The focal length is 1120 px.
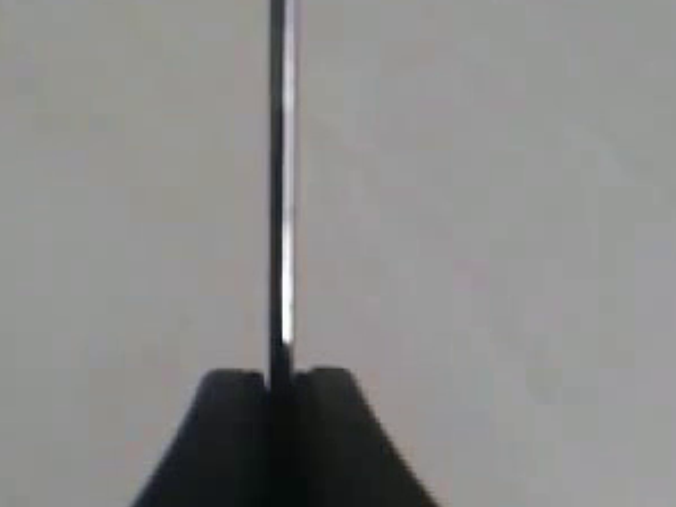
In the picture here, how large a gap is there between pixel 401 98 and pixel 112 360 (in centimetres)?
10.4

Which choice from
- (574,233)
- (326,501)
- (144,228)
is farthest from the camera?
(574,233)

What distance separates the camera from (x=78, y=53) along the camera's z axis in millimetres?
285

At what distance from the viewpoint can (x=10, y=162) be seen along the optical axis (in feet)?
0.936

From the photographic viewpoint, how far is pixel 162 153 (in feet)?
0.959

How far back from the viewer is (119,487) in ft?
0.987

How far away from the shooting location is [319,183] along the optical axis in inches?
11.86

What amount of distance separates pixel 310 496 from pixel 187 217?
20.8cm

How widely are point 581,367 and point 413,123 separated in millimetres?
83

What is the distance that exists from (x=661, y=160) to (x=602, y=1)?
47mm

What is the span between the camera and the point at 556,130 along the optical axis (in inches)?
12.27

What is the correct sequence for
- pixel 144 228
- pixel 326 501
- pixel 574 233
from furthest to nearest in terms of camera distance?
pixel 574 233, pixel 144 228, pixel 326 501

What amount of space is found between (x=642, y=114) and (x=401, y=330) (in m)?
0.090

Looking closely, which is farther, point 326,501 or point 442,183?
point 442,183

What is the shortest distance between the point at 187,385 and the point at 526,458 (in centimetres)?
9.6

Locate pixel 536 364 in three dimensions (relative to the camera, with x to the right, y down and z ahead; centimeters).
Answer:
(5.4, 3.0, 31.9)

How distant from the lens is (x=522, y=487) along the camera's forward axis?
1.057 feet

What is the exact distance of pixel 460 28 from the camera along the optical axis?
11.95 inches

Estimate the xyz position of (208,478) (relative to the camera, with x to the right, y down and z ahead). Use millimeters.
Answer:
(-11, 18, 93)

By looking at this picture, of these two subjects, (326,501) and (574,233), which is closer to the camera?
(326,501)

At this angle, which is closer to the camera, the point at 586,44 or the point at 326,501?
the point at 326,501

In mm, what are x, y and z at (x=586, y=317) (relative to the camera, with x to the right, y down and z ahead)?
(68, 17, 320)

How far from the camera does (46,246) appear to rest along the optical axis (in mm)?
290
